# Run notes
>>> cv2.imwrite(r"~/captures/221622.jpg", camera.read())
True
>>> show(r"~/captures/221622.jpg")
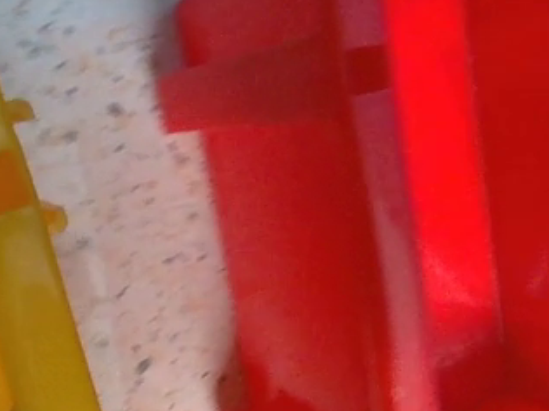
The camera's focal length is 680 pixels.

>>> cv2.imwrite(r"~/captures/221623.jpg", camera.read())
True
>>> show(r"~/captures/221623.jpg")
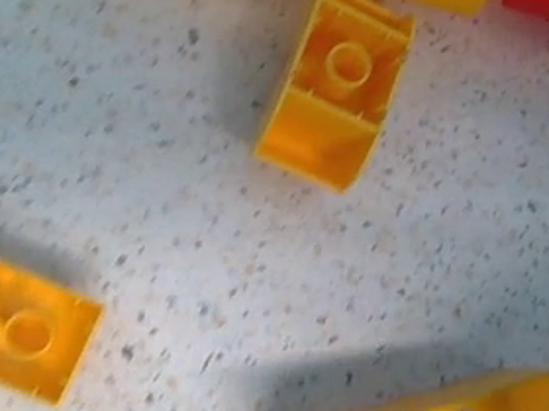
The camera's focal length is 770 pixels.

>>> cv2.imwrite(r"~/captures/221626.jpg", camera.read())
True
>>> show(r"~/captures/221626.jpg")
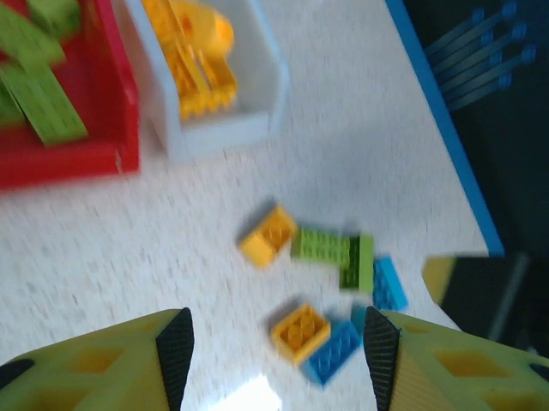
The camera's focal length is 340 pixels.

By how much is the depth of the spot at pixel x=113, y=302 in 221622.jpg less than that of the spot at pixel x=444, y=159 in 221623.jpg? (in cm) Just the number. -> 11.1
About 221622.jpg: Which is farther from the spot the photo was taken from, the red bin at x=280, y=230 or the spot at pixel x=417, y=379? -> red bin at x=280, y=230
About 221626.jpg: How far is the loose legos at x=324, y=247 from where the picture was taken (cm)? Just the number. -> 34.5
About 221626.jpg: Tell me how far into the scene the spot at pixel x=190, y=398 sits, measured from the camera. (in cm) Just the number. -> 26.8
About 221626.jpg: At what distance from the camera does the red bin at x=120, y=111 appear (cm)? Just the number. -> 23.7
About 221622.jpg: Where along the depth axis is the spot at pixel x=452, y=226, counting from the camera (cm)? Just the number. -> 22.3
